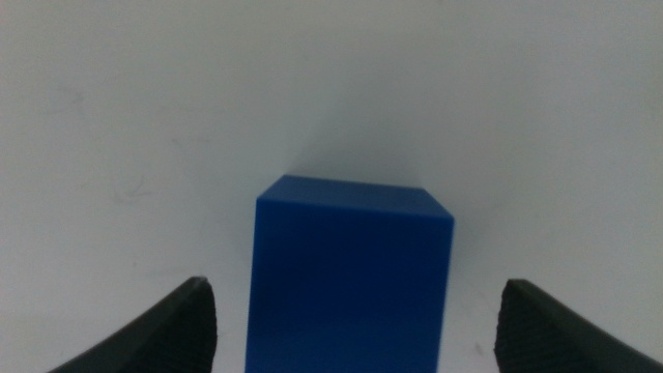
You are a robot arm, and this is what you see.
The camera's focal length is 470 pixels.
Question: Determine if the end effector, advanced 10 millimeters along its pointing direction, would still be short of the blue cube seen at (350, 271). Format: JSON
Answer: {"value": true}

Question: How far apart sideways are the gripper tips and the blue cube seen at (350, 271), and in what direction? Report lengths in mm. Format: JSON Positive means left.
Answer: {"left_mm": 1}

